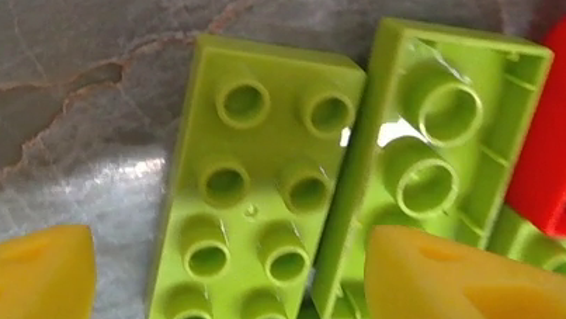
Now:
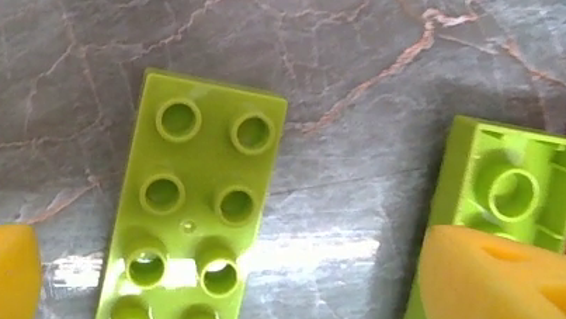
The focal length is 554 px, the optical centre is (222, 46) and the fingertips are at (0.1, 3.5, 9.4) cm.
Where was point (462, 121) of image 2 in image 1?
[388, 26]
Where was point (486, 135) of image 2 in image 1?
[419, 43]
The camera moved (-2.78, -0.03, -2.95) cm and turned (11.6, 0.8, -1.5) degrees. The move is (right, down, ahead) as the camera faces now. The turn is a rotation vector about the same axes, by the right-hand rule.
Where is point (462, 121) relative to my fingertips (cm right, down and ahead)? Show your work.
Same point in image 1: (388, 26)
Lens distortion: small
Corrected for the turn = (388, 26) rotated by (-11.6, -0.8, 1.5) degrees = (381, 143)
Shift in x = 381 − 462 = -81 px
Pixels from centre = 381 − 222 = 159 px
Depth = (focal length × move right − pixels from centre × move ahead) ÷ shift = (554 × (-2.78) − 159 × (-2.95)) ÷ (-81) = (-1540.12 − (-469.05)) ÷ (-81) = -1071.07 ÷ (-81) = 13.2 cm
Right of the camera = (x − centre x) × depth ÷ focal length = (462 − 222) × 13.2 ÷ 554 = 5.7 cm
Down from the camera = (y − centre y) × depth ÷ focal length = (121 − 46) × 13.2 ÷ 554 = 1.8 cm
From the fingertips = (right, down, depth) − fingertips = (5.7, 1.8, 13.2) − (0.1, 3.5, 9.4) = (5.6, -1.7, 3.8) cm
Is that point where the fingertips would close? no
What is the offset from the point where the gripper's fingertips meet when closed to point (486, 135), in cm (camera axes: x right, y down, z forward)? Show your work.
Same point in image 1: (419, 43)
Lens distortion: small
Corrected for the turn = (419, 43) rotated by (-11.6, -0.8, 1.5) degrees = (413, 162)
Shift in x = 413 − 486 = -73 px
Pixels from centre = 413 − 222 = 191 px
Depth = (focal length × move right − pixels from centre × move ahead) ÷ shift = (554 × (-2.78) − 191 × (-2.95)) ÷ (-73) = (-1540.12 − (-563.45)) ÷ (-73) = -976.67 ÷ (-73) = 13.4 cm
Right of the camera = (x − centre x) × depth ÷ focal length = (486 − 222) × 13.4 ÷ 554 = 6.4 cm
Down from the camera = (y − centre y) × depth ÷ focal length = (135 − 46) × 13.4 ÷ 554 = 2.2 cm
From the fingertips = (right, down, depth) − fingertips = (6.4, 2.2, 13.4) − (0.1, 3.5, 9.4) = (6.3, -1.3, 4.0) cm
Is that point where the fingertips would close? no
